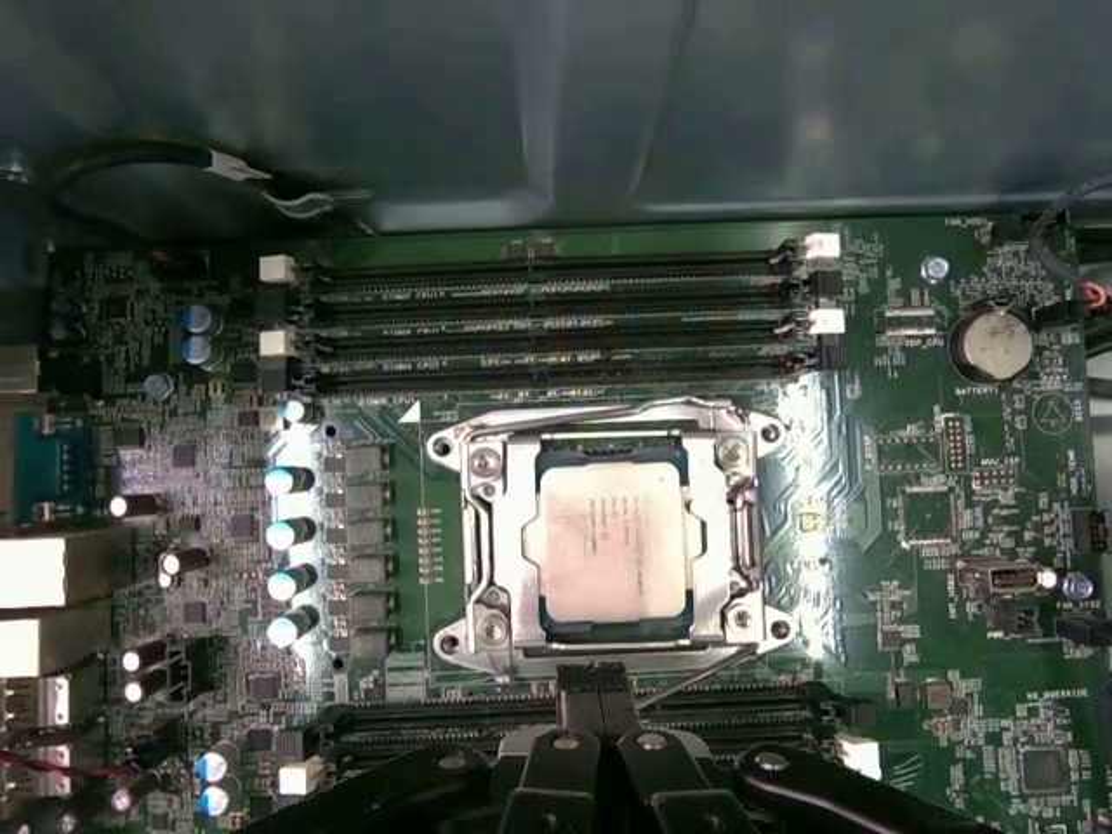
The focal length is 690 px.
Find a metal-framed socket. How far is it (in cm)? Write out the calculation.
Pixel: (478, 504)
Edges: (464, 545), (759, 535)
Apparent span = √((759 - 464)² + (545 - 535)²) = 295 px
True span ≈ 8.2 cm
Depth = focal length × true span / apparent span = 690 × 8.2 / 295 = 19.2 cm
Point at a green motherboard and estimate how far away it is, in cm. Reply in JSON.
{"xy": [973, 504], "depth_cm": 19.9}
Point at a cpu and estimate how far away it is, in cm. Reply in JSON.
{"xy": [612, 544], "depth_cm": 18.9}
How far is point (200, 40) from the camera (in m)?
0.11
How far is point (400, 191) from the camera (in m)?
0.18
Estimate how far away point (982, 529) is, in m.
0.20
